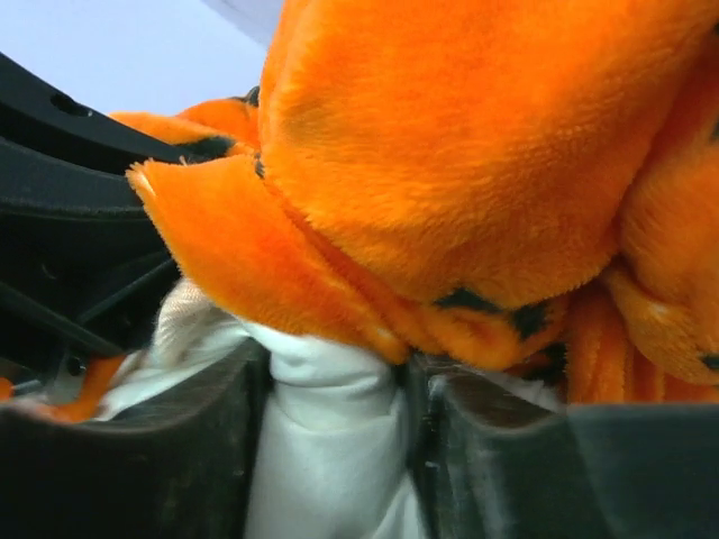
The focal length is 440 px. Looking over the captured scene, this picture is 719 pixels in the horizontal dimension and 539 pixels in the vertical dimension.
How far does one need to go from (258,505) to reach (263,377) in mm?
30

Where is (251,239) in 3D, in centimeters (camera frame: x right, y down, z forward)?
(-2.4, -0.7, 9.5)

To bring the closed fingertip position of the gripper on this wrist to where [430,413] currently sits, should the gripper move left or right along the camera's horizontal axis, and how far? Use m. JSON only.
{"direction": "right", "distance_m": 0.022}

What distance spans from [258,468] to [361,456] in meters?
0.03

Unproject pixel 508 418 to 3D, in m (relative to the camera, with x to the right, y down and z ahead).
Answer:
(0.022, 0.022, 0.067)

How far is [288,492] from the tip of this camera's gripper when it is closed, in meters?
0.06

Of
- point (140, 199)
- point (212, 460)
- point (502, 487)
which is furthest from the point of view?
point (140, 199)

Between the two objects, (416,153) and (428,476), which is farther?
(428,476)

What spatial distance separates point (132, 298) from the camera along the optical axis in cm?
13.9

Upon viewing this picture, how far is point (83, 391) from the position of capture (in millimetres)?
134

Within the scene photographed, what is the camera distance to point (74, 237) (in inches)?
4.55

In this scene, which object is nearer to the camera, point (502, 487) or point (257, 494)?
point (502, 487)

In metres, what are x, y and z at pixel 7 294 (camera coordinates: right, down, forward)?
(-0.091, 0.006, 0.112)

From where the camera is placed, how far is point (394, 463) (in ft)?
0.36

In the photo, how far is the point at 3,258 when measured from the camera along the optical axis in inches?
4.32

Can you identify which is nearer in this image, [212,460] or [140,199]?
[212,460]

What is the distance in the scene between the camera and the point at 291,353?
3.94 inches

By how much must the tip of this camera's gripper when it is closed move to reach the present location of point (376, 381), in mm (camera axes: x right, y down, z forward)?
(10, 8, -44)

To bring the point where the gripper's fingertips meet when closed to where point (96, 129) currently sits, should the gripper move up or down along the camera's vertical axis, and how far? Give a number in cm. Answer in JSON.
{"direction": "up", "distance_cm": 5.7}

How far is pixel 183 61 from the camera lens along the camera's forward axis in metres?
0.68

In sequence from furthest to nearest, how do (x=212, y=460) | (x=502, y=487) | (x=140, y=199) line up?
(x=140, y=199), (x=212, y=460), (x=502, y=487)

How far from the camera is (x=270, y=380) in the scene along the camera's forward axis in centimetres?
11.6

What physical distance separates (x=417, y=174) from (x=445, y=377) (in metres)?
0.05

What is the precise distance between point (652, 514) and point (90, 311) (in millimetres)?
138

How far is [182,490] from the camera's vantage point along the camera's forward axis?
76mm

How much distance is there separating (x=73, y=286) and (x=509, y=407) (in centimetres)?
12.4
